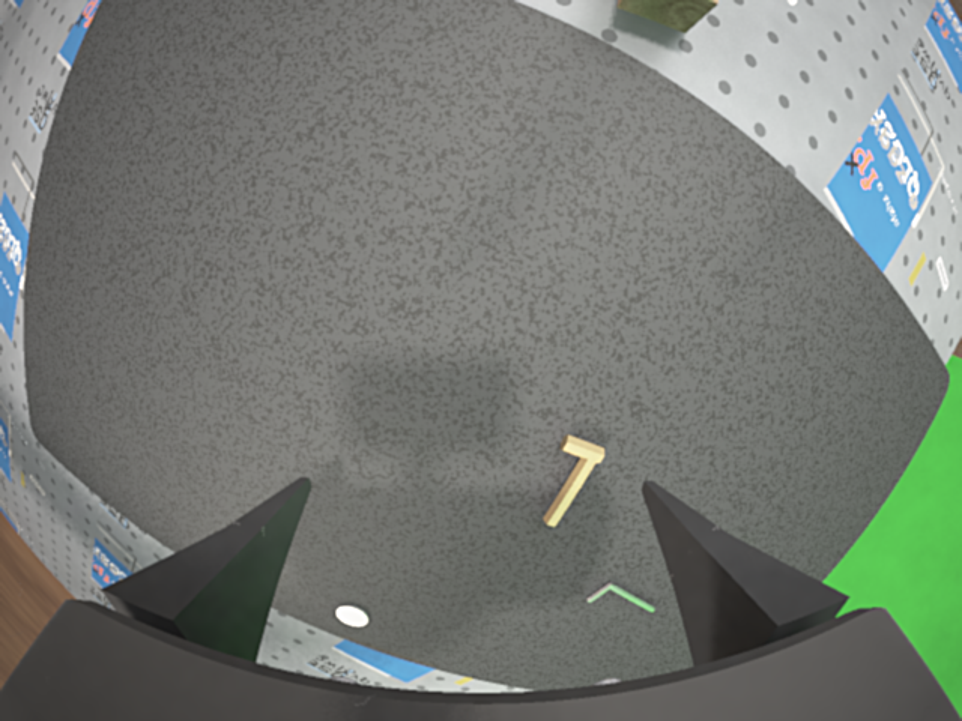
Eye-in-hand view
**Question:** The hex key seen at [621, 592]: how do the jaws need to move on all three axes to get there?
**Answer:** The move is 0.08 metres right, 0.11 metres down and 0.04 metres forward.

**Question:** Up or down, going by the wrist camera, to point the end effector at the coin?
**Answer:** Shift down.

**Question:** Robot: what's my move to the point at [381, 42] in my own frame, on all axes?
**Answer:** 0.04 metres left, 0.14 metres up and 0.06 metres forward, gripper frame.

**Question:** Where is the point at [489, 9] vertically relative to where my hand is pointing, in the wrist camera image?
**Answer:** A correction of 0.16 metres up.

**Question:** Identify the one nearer the gripper fingertips: the point at [519, 594] or the hex key seen at [576, 476].
**Answer:** That's the hex key seen at [576, 476].

**Question:** In this wrist-cam shot, is the coin on the left or the right side of the fingers?
**Answer:** Left, I think.

